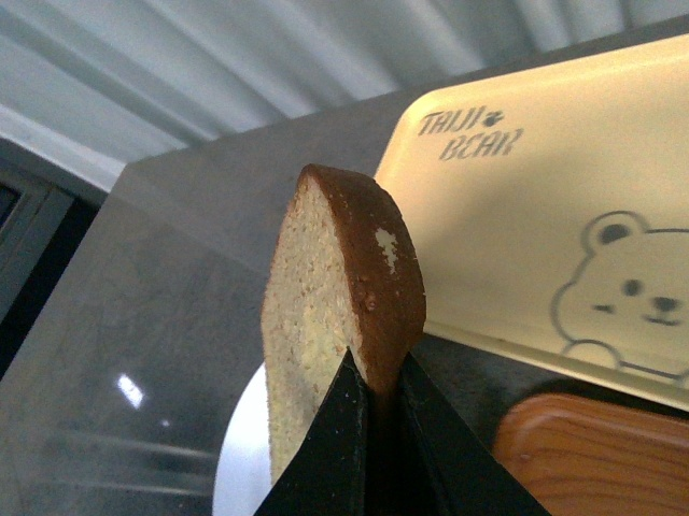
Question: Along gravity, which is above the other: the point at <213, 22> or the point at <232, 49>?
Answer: the point at <213, 22>

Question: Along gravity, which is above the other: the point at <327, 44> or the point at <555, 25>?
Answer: the point at <327, 44>

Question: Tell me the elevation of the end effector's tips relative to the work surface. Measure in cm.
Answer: 17.5 cm

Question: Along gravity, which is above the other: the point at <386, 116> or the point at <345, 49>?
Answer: the point at <345, 49>

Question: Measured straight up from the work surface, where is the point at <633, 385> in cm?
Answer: 1.5 cm

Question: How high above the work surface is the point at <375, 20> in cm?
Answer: 8.0 cm

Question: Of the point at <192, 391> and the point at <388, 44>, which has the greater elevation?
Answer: the point at <388, 44>

